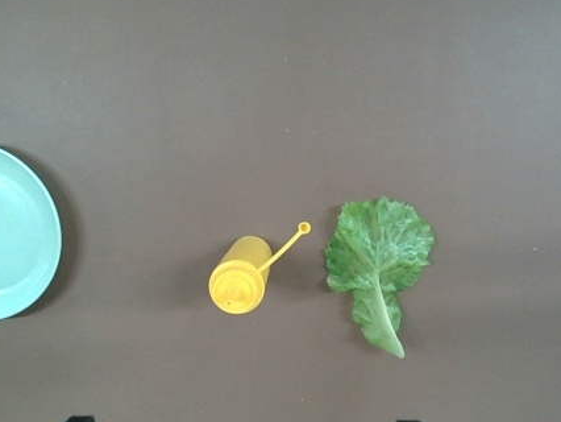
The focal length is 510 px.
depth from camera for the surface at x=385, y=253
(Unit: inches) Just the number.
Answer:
21.5
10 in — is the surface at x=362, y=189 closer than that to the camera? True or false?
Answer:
false
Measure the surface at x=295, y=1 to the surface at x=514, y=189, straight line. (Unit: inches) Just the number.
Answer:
12.1
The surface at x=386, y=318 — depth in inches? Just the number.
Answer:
21.3
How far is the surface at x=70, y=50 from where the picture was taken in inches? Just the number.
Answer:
21.7
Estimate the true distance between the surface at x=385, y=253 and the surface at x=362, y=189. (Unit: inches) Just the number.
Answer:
2.9
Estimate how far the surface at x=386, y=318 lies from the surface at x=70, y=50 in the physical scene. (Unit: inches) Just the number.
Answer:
17.3
